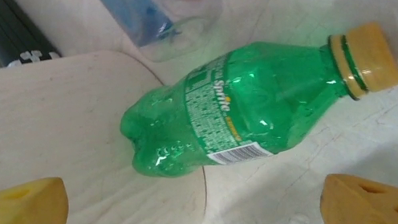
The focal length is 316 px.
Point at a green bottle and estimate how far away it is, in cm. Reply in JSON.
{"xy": [256, 105], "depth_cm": 14.8}
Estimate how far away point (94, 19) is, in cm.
33.1
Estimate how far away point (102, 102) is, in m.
0.237
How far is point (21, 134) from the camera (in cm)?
19.1
